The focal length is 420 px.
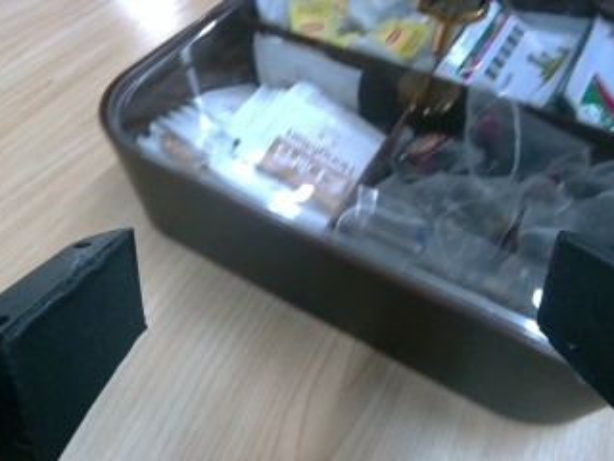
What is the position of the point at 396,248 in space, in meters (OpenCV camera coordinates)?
(0.033, 0.007, 0.153)

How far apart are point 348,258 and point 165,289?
0.104 m

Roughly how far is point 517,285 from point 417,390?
60 mm

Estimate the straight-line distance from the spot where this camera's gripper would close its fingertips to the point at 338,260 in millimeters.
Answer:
31

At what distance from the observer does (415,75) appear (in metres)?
0.217

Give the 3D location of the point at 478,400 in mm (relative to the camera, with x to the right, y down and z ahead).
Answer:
(69, 68, 167)

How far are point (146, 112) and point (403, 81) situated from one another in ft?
0.444

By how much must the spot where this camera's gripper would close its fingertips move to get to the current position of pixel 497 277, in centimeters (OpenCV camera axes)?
(6.4, 1.0, 4.3)

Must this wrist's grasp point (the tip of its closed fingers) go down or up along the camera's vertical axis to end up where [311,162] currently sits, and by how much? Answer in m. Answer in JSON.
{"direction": "up", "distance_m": 0.041}

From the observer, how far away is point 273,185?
195 millimetres

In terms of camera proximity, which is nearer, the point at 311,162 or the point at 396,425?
the point at 396,425

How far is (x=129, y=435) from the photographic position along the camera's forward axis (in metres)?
0.164

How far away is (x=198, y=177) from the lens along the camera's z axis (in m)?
0.159

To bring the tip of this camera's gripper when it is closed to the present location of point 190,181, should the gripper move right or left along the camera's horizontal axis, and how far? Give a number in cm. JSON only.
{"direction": "left", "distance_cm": 5.3}

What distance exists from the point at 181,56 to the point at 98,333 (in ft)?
0.626

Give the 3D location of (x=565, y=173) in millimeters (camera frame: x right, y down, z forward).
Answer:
(114, -25, 185)

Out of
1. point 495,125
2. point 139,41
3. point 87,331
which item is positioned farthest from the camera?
point 139,41

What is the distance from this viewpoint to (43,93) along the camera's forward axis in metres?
0.292

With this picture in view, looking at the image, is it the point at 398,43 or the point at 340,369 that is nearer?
the point at 340,369

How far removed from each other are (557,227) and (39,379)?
0.179m

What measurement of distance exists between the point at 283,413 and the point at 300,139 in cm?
12.6

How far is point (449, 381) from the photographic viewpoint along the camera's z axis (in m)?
0.168

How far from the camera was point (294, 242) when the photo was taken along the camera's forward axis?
5.96 inches

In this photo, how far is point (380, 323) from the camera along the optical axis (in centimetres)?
16.2

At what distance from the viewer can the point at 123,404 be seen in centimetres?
17.0

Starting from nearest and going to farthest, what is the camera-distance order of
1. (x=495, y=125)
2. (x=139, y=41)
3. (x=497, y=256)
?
1. (x=497, y=256)
2. (x=495, y=125)
3. (x=139, y=41)

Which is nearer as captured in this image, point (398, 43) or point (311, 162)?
point (311, 162)
